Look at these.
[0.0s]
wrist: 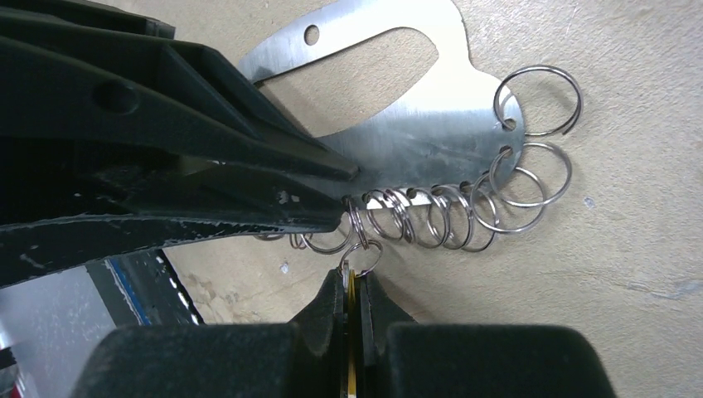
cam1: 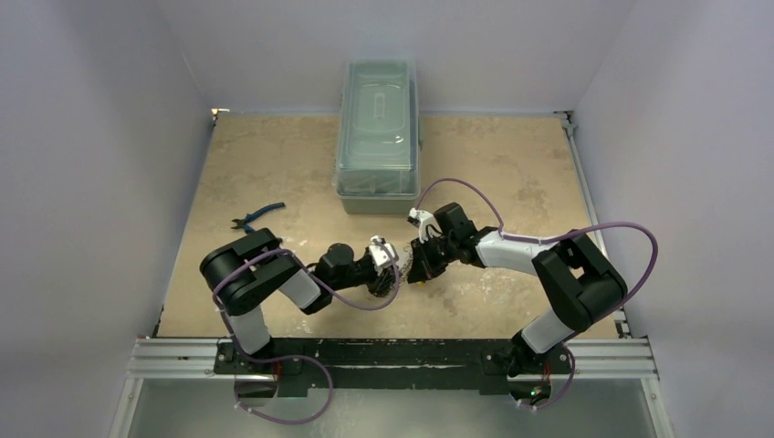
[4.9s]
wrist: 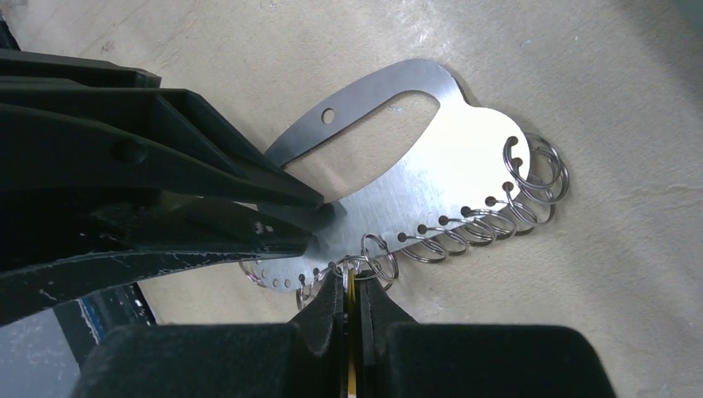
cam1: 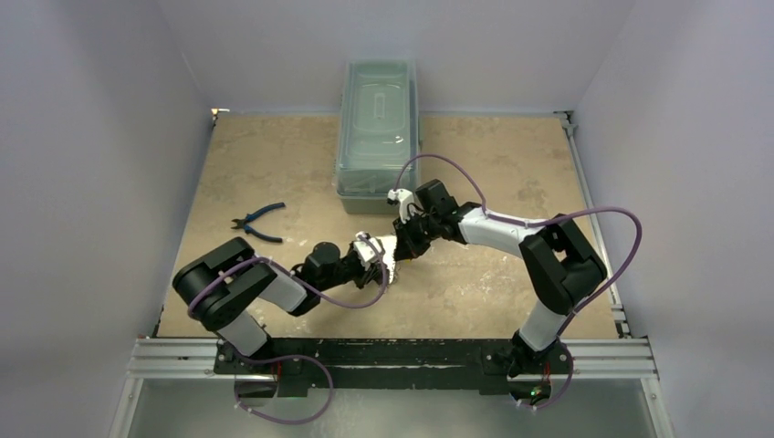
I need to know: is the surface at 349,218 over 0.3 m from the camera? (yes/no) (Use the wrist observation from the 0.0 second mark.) no
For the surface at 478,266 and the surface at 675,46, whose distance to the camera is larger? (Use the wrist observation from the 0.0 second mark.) surface at 478,266
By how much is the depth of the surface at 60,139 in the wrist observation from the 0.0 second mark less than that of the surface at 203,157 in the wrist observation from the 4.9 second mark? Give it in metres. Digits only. 0.055
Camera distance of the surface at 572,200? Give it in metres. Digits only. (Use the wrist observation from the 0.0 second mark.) 0.111
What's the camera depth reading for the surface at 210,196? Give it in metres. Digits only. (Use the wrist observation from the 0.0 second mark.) 0.118
